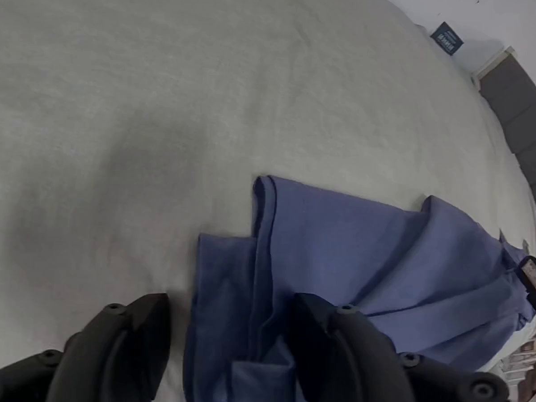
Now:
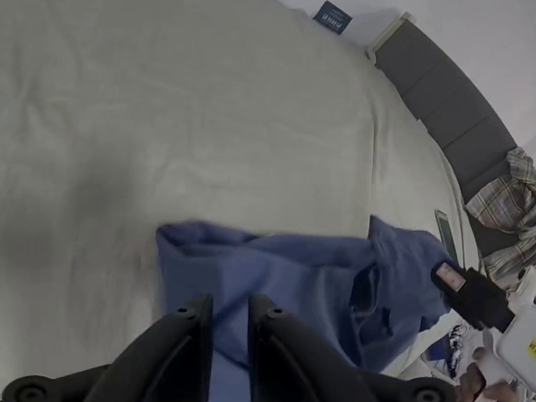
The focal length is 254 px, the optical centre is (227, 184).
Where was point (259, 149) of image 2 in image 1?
[449, 153]
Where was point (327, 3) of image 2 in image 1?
[444, 24]
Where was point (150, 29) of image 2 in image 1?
[358, 24]
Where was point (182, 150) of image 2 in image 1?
[420, 140]
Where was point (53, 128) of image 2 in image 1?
[343, 90]
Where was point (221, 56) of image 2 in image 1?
[408, 64]
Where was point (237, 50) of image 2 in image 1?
[413, 62]
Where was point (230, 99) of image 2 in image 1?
[426, 105]
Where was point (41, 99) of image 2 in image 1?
[321, 59]
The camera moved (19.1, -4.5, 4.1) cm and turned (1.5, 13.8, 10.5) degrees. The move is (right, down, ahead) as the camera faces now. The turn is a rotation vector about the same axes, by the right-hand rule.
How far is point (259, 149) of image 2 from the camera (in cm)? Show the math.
In image 1: (449, 153)
Lens distortion: too large to triangulate
Depth ≈ 29.7 cm
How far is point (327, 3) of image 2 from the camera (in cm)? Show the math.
In image 1: (444, 24)
Lens distortion: too large to triangulate
Depth ≈ 90.4 cm
